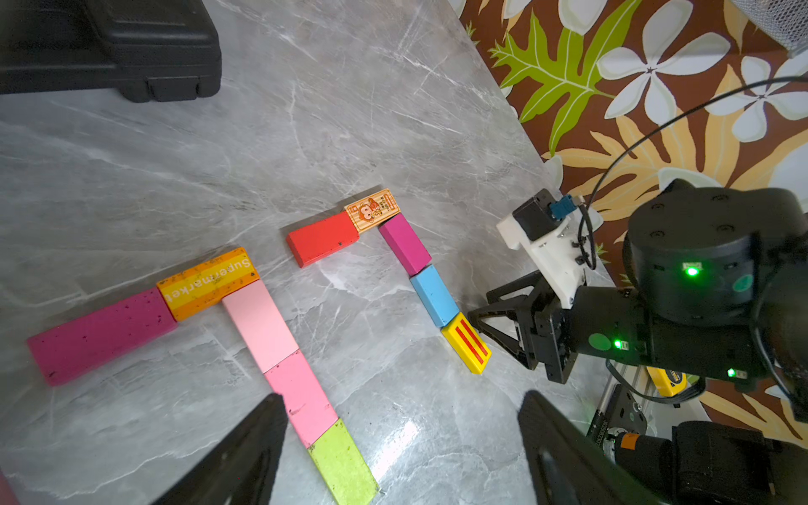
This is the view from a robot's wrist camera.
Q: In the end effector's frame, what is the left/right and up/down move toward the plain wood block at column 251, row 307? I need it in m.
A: Left by 0.114 m, down by 0.045 m
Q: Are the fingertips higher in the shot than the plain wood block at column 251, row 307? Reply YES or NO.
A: NO
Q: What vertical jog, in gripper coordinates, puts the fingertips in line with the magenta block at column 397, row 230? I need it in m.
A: Down by 0.032 m
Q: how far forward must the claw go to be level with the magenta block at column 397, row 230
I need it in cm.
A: 21.6 cm
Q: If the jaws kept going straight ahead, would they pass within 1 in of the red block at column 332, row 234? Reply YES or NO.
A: NO
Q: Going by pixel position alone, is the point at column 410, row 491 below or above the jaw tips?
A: Below
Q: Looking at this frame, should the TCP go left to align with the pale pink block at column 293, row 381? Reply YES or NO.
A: YES
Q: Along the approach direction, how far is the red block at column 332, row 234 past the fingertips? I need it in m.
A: 0.180 m
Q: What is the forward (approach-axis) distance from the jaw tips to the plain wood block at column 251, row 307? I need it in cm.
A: 11.0 cm
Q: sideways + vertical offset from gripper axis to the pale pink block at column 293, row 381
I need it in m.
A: Left by 0.082 m, down by 0.091 m
